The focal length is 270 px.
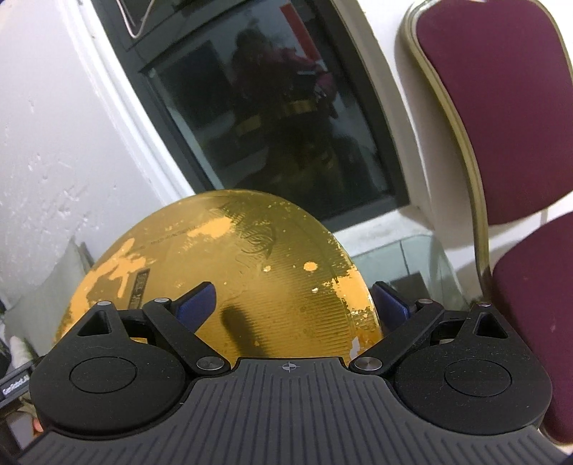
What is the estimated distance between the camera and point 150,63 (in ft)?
1.57

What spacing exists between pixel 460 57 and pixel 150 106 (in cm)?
66.0

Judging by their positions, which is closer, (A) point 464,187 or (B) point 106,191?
(A) point 464,187

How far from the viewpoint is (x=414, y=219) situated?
1.986 feet

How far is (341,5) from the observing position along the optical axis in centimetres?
36.9

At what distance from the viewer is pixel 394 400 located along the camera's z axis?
0.04 metres

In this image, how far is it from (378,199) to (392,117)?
0.22 metres

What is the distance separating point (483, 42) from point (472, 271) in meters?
0.50

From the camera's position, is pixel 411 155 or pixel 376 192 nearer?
pixel 411 155

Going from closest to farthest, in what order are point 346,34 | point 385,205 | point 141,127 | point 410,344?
point 410,344 < point 346,34 < point 141,127 < point 385,205

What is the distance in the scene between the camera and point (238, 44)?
0.50 m

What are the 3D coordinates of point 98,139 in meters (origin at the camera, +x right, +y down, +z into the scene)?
(-0.475, -0.227, 0.496)

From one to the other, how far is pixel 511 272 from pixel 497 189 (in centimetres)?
14.9

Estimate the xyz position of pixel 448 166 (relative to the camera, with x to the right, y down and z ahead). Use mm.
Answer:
(304, -129, 447)

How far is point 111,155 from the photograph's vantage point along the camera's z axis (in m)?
0.53

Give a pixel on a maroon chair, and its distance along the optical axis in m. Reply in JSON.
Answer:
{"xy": [501, 125], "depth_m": 0.323}

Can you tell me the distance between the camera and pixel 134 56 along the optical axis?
1.448ft

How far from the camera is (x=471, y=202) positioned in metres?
0.40
